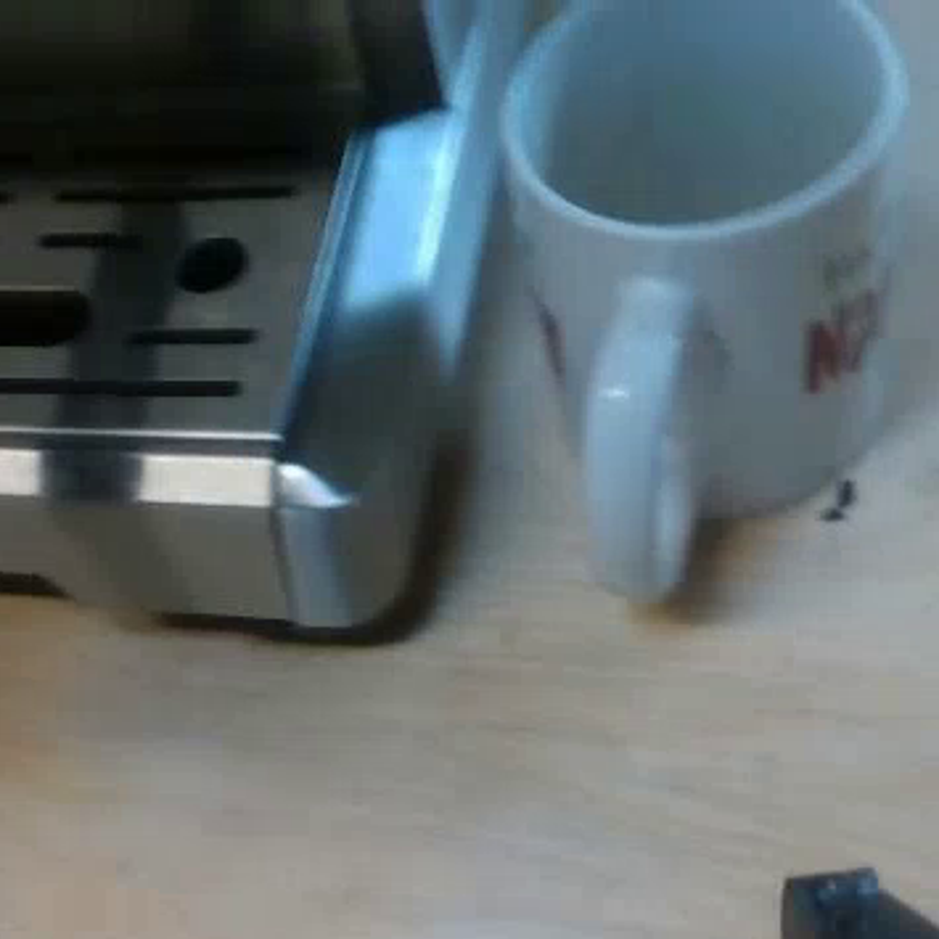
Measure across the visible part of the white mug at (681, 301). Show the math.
Actual size ~ 7.6 cm
Opposite edges: (535, 301), (887, 301)
Size in the image = 887 - 535 = 352 px
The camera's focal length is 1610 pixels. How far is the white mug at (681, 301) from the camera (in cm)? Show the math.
Depth = focal length * actual size / size in the image = 1610 * 7.6 / 352 = 34.8 cm
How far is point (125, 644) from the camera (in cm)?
41.6
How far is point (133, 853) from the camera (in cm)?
38.5
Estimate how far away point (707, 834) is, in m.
0.356
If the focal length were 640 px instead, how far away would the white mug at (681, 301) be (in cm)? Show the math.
Depth = focal length * actual size / size in the image = 640 * 7.6 / 352 = 13.8 cm
